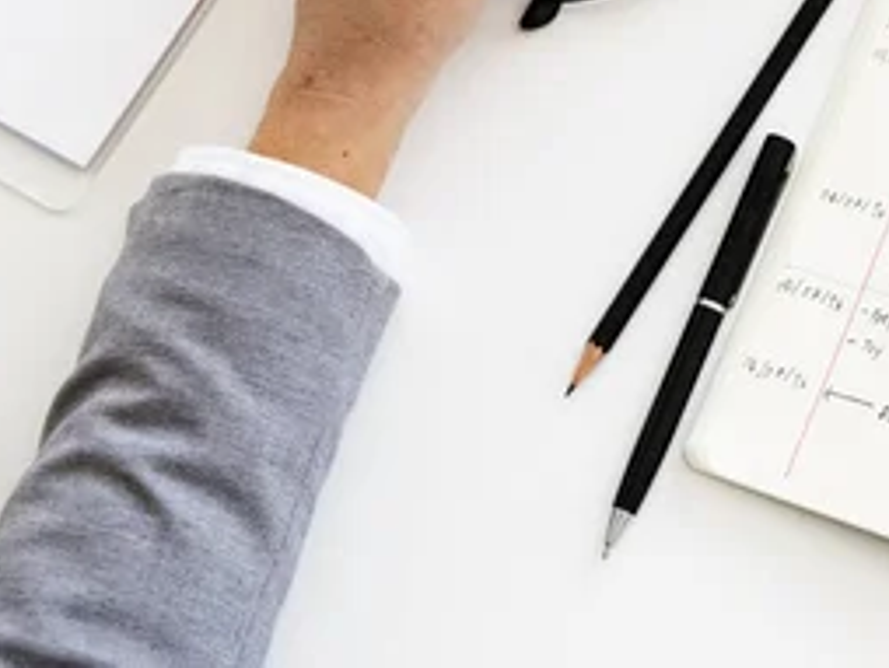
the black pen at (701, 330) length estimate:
5.6 in
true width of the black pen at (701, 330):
0.4 in
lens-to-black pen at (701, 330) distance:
39.8 in
